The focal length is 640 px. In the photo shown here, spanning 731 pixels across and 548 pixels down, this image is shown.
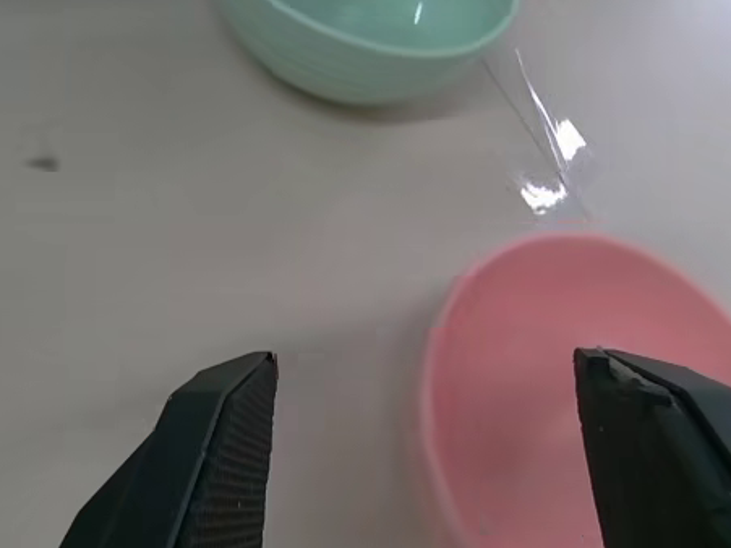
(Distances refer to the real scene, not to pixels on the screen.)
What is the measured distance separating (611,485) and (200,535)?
5.4cm

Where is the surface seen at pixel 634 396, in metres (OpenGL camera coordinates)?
(0.034, -0.015, -0.079)

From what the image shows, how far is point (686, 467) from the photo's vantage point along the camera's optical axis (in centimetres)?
6.5

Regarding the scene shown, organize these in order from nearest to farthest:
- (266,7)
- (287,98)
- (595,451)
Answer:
(595,451), (266,7), (287,98)

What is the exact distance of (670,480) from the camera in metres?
0.07

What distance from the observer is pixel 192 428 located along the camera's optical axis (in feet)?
0.23

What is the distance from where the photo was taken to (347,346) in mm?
219

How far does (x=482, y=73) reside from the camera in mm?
333

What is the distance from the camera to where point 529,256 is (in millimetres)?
218

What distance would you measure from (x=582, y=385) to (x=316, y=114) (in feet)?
0.66

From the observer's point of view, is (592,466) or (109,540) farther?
(592,466)

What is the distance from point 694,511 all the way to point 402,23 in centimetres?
28.7

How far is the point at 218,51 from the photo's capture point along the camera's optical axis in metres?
0.27

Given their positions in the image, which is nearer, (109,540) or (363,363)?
(109,540)

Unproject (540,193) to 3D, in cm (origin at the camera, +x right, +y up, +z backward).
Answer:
(8.4, 3.8, -30.7)

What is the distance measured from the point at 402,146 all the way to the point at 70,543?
0.24 metres

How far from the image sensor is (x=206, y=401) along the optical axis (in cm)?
7.6
